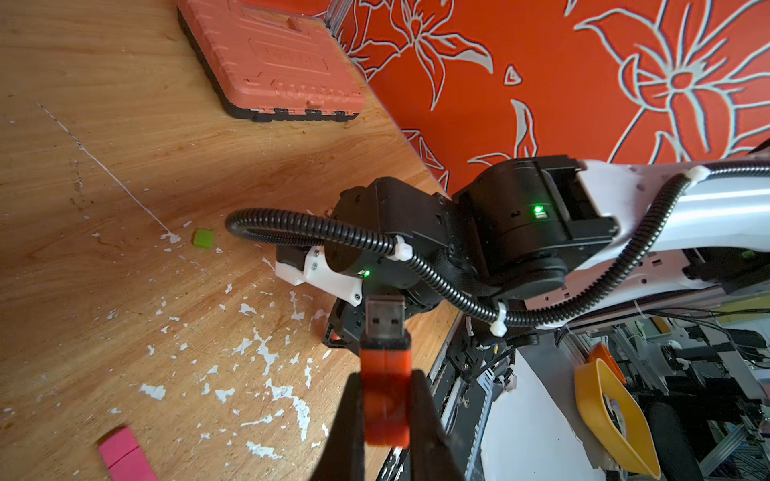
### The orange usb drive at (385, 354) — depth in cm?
~8.4cm

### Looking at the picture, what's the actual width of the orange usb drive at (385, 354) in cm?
~1.6cm

